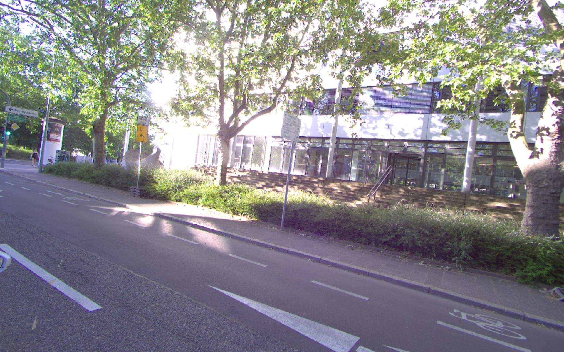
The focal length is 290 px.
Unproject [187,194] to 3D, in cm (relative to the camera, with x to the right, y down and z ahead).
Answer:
(-391, 40, 1185)

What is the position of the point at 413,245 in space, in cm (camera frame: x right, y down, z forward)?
(333, 151, 740)

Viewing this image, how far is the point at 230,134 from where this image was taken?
11877mm

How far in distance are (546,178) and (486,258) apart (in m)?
2.20

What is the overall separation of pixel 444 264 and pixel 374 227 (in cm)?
197

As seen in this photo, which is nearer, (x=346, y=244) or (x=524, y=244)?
(x=524, y=244)

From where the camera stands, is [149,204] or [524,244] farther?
[149,204]

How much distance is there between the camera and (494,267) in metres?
6.65

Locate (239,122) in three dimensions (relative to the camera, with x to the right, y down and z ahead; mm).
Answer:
(-1788, -2407, 11872)

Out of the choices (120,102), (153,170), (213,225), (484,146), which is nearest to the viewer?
(213,225)

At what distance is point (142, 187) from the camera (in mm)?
13201

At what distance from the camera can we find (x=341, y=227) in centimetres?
865

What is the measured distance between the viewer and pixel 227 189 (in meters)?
11.6

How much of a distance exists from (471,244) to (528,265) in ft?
3.55

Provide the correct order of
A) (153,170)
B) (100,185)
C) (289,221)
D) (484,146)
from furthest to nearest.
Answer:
(484,146), (100,185), (153,170), (289,221)

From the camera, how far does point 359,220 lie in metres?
8.62

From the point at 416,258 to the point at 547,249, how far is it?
8.52ft

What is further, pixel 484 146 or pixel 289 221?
pixel 484 146

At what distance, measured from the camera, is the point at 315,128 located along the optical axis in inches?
921

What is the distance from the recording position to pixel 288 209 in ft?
32.3

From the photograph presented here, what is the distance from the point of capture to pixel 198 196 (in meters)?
11.7

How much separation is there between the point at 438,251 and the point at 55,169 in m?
21.7

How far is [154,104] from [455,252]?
59.3ft
